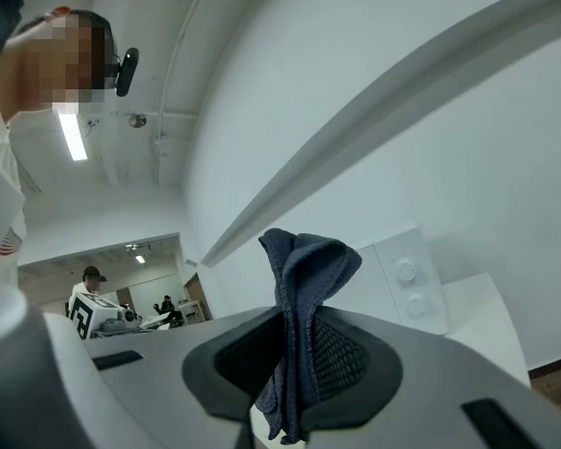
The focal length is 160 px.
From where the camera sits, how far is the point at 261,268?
147.4 centimetres

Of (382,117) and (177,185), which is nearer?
(382,117)

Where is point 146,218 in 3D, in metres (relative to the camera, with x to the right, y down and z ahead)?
(-2.345, -0.103, 2.493)

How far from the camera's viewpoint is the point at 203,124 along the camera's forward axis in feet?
5.566

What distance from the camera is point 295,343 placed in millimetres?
86

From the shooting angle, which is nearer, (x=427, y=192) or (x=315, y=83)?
(x=427, y=192)

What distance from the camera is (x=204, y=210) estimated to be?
196.1cm

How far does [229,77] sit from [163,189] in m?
2.551

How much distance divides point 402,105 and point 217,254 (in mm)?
2497

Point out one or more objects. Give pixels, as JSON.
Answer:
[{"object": "cloth", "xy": [303, 277]}]

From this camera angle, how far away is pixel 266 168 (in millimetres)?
931

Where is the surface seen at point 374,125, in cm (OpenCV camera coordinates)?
(39.8, -43.2, 58.3)

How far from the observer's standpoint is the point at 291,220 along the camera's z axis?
1.079 meters

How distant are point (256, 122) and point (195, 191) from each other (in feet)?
5.303

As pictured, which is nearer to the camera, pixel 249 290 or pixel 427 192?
pixel 427 192

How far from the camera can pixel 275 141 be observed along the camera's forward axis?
0.840 m

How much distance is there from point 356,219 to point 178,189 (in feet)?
11.172

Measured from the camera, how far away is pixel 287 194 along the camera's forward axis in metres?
1.071
